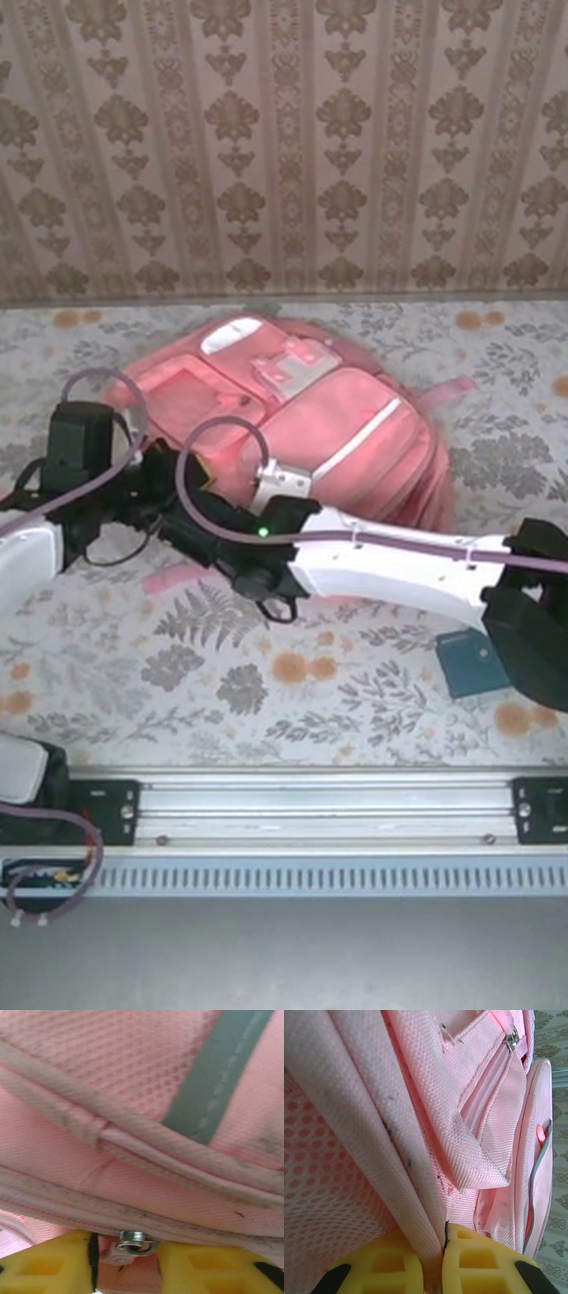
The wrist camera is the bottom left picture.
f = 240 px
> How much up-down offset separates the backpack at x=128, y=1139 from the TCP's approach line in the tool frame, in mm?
up 51
